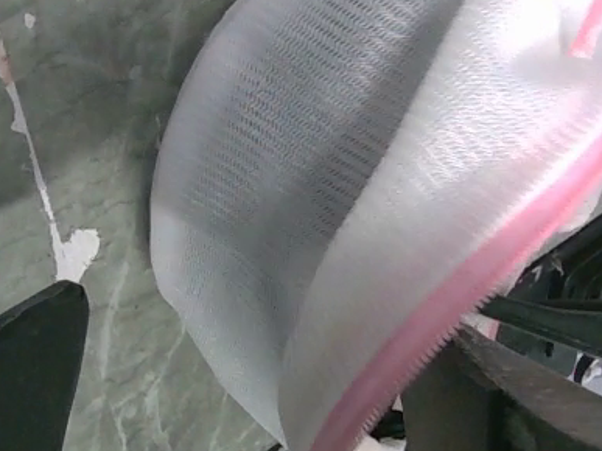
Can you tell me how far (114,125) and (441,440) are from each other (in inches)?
4.71

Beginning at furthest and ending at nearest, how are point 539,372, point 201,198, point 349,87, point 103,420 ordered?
point 103,420 > point 201,198 > point 349,87 > point 539,372

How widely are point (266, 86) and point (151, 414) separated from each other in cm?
13.1

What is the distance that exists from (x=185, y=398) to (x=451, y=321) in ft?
0.490

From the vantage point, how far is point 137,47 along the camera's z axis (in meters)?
0.175

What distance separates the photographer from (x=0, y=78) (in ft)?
0.509

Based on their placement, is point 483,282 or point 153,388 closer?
point 483,282

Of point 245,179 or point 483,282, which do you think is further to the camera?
point 245,179

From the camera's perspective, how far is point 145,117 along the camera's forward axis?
18.6 centimetres

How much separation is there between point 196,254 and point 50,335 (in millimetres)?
57

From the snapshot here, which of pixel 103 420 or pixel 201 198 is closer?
pixel 201 198

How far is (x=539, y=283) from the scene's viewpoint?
0.401m

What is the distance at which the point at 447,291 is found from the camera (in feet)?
0.375

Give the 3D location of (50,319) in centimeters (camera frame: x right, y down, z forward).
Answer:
(-4.7, 1.7, 12.2)

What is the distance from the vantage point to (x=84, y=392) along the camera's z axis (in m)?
0.208

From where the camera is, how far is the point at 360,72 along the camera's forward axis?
0.477ft

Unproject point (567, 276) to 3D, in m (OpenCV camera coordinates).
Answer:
(0.157, 0.030, 0.405)

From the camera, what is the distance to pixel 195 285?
0.587 ft

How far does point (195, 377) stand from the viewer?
9.41 inches

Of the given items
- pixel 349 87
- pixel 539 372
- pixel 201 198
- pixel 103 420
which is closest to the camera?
pixel 539 372

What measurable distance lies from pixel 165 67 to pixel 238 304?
2.70 inches

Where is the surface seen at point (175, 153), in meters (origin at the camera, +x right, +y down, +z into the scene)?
(-0.033, -0.019, 0.174)

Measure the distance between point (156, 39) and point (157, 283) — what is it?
0.234 ft
